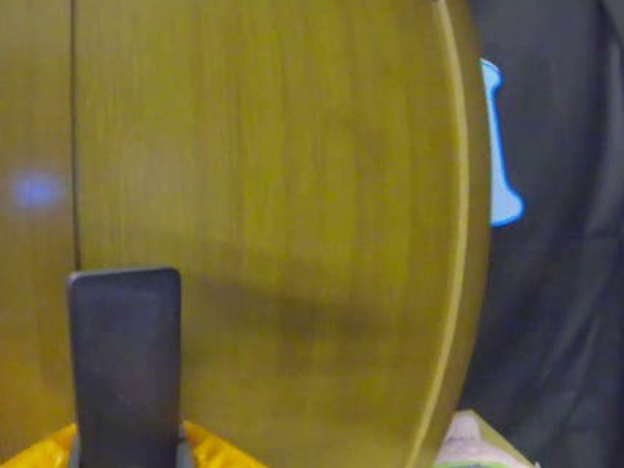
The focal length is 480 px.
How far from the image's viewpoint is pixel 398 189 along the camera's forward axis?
7.32 inches

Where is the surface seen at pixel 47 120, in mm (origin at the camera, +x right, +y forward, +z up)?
(-69, 107, 36)

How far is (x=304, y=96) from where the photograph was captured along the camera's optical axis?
6.16 inches

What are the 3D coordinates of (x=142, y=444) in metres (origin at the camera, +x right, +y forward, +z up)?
(-0.039, 0.104, -0.063)

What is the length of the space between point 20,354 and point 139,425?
0.04 meters

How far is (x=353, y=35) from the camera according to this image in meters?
0.17

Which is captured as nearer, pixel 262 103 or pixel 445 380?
pixel 262 103

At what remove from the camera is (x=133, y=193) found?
12.6cm

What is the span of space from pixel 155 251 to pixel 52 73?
6.7 cm

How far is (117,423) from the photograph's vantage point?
0.329 feet

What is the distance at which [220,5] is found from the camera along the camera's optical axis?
0.14 m

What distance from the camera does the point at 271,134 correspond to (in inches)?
5.92

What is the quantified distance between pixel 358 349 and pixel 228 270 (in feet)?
0.24

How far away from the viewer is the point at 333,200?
0.17 m

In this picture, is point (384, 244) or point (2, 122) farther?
point (384, 244)

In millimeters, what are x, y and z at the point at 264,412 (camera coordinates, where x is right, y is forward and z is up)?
(-13, 162, -75)

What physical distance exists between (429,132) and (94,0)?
14.2cm

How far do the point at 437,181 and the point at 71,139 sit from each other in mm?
149

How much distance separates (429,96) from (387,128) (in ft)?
0.11

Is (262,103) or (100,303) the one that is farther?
(262,103)

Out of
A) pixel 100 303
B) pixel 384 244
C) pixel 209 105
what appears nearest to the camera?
pixel 100 303

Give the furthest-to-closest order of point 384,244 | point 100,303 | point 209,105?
point 384,244, point 209,105, point 100,303

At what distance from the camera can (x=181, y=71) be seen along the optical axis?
0.428ft
